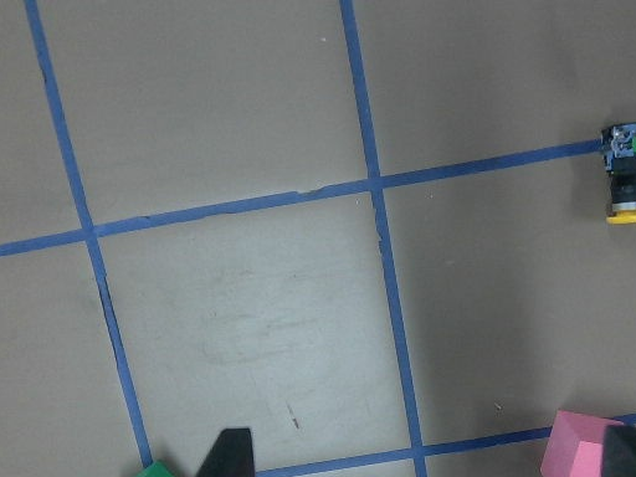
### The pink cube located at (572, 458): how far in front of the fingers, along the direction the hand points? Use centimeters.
Still 26.7 centimeters.

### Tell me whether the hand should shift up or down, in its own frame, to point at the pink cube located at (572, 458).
Go down.

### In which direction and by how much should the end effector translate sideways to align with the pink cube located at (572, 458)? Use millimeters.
126 millimeters right, roughly.

